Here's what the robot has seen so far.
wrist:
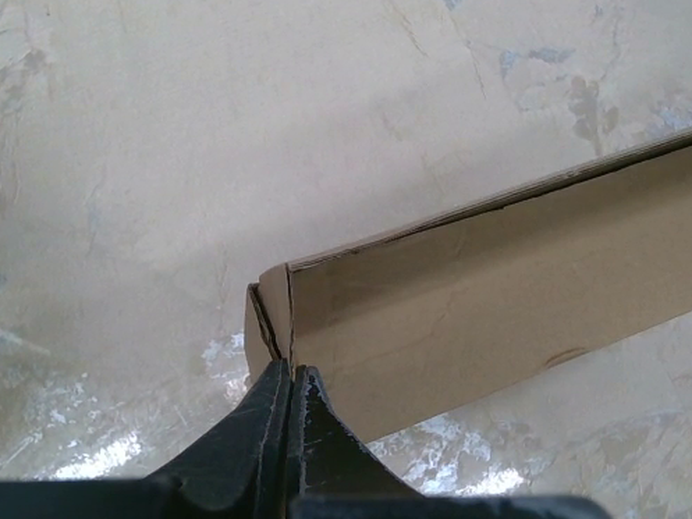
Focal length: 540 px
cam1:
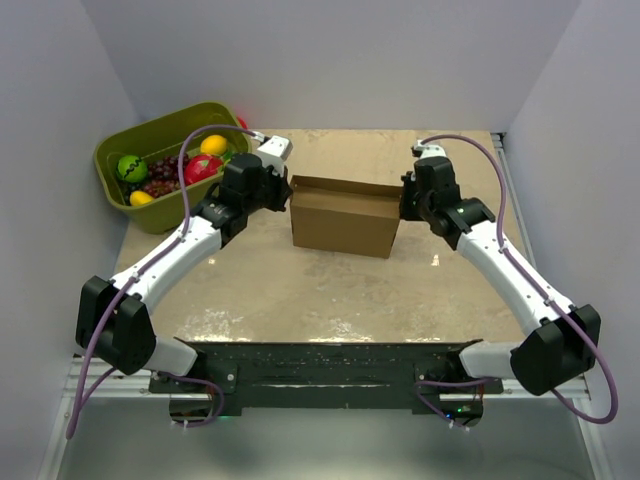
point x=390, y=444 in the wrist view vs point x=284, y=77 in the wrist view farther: point x=284, y=77 in the wrist view
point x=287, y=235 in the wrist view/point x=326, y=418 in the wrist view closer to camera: point x=326, y=418 in the wrist view
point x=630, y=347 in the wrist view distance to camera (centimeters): 39
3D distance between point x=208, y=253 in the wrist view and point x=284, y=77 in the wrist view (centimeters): 15
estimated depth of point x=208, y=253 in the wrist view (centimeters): 36
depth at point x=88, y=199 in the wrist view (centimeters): 36
